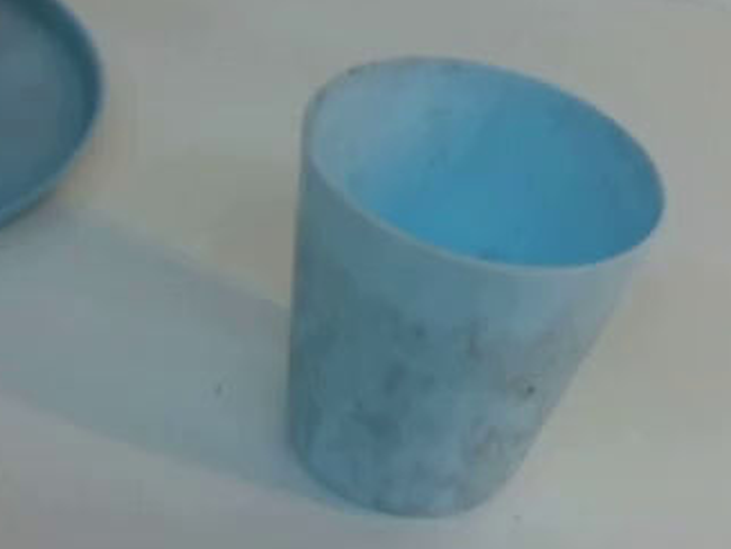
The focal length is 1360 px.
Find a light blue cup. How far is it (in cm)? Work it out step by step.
Position in the image: (482, 212)
Edges: (460, 509), (490, 69)
Size in pixels = √((490 − 460)² + (509 − 69)²) = 441 px
Actual size ≈ 10.4 cm
Distance from the camera = focal length × actual size ÷ size in pixels = 1360 × 10.4 ÷ 441 = 32.1 cm
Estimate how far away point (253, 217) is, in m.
0.409
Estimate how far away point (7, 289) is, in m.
0.363
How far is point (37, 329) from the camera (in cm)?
35.4
